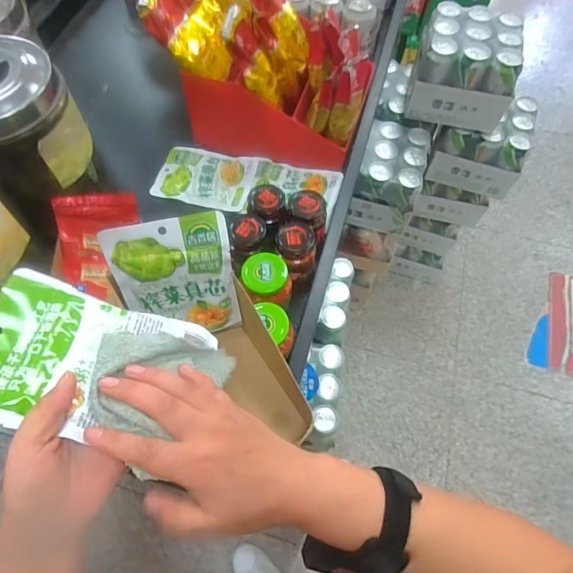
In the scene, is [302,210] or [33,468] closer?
[33,468]

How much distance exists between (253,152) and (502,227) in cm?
118.4

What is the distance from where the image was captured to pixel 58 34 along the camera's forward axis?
917mm

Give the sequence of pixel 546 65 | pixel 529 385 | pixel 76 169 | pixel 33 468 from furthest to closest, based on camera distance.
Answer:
pixel 546 65 → pixel 529 385 → pixel 76 169 → pixel 33 468

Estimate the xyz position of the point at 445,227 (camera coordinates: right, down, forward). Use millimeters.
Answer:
(468, -175, 1302)

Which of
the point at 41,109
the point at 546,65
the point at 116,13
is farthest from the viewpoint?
the point at 546,65

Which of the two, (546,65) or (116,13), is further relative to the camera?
(546,65)

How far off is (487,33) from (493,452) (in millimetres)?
1098

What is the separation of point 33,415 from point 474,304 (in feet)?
4.831

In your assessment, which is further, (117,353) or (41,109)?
(41,109)

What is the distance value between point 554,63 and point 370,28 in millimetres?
1551

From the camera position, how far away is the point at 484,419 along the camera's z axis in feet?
4.451

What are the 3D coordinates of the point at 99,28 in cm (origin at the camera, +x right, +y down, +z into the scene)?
(-42.4, -58.5, 96.9)

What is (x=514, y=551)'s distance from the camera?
1.067ft

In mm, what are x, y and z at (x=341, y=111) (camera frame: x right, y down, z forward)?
(88, -282, 705)

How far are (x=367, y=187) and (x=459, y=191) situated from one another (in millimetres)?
360

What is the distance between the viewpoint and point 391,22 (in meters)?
0.949

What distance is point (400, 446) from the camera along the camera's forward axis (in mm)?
1282

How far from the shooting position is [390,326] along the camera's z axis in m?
1.472

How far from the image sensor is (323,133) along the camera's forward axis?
2.445 feet

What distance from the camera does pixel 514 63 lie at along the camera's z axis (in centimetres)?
85.2

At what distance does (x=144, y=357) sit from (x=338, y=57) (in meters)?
0.594

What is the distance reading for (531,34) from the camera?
2019mm
